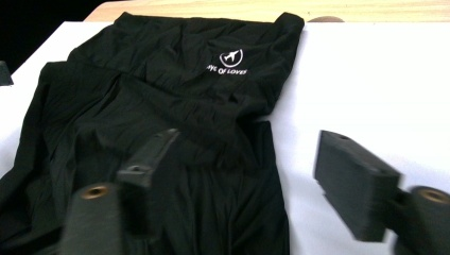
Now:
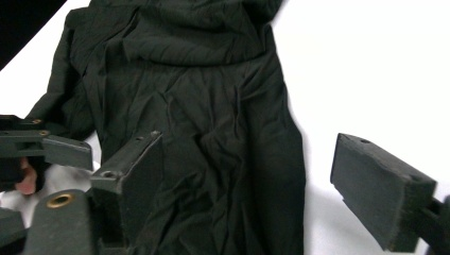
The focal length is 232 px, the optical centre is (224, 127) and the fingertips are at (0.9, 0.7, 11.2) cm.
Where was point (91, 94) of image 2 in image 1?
[57, 189]
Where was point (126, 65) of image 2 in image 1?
[101, 151]
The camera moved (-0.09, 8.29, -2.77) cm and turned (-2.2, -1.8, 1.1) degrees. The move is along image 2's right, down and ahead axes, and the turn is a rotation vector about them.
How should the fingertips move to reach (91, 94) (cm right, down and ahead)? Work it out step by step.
Same point in image 1: (57, 189)
Lens distortion: small
With the camera's turn undone = (57, 189) rotated by (2.2, 1.8, -1.1) degrees = (70, 181)
Parallax in y = 181 - 94 = 87 px
Pixels from centre = 181 - 127 = 54 px
Depth = (focal length × move down - pixels from centre × move ahead) / parallax = (232 × 8.29 - 54 × (-2.77)) / 87 = (1923.28 - (-149.58)) / 87 = 2072.86 / 87 = 23.8 cm
Right of the camera ≈ -13.8 cm
Down from the camera ≈ -3.4 cm
Offset = (right, down, depth) - fingertips = (-13.8, -3.4, 23.8) - (0.9, 0.7, 11.2) = (-14.7, -4.1, 12.6) cm
Between the fingers? no
